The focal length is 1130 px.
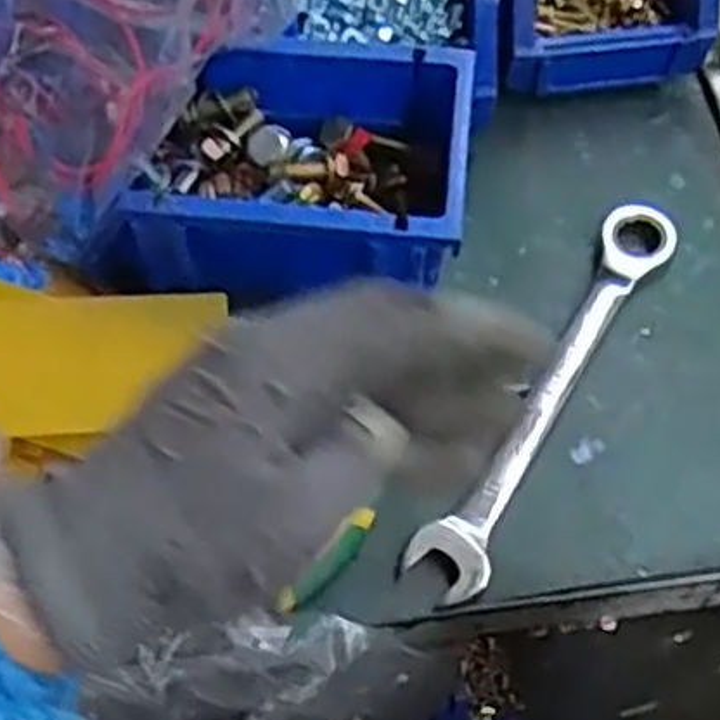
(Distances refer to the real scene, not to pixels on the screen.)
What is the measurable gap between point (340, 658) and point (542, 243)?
0.220 m

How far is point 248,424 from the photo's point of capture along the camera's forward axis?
268 millimetres

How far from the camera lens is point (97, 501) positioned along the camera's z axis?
0.863 feet

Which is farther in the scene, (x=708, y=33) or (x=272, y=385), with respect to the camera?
(x=708, y=33)

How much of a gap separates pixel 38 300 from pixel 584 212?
0.836 ft

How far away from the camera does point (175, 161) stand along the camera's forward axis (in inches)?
20.18

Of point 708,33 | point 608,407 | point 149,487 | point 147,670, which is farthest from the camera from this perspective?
point 708,33

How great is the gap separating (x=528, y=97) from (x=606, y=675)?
2.012ft

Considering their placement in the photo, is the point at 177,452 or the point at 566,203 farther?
the point at 566,203

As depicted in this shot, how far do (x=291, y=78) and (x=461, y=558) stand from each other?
227mm

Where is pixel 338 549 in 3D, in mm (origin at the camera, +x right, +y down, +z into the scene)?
(-8, 74, 438)

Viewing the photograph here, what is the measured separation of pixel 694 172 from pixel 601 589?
0.218m

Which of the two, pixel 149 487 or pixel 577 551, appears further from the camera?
pixel 577 551

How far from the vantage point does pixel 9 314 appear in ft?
1.550

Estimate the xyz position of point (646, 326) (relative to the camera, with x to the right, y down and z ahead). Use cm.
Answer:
(12.7, -1.5, 50.4)

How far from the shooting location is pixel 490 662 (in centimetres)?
79.4

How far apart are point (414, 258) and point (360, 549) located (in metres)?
0.118

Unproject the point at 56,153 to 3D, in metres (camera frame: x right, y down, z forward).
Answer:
(-0.126, -0.085, 0.473)

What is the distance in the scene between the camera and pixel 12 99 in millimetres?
449

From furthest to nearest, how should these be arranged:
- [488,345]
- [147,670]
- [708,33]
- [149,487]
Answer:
1. [708,33]
2. [147,670]
3. [488,345]
4. [149,487]

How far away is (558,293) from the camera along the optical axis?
51.7 cm

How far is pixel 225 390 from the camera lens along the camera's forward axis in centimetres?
27.2

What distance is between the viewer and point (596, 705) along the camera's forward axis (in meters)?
1.004
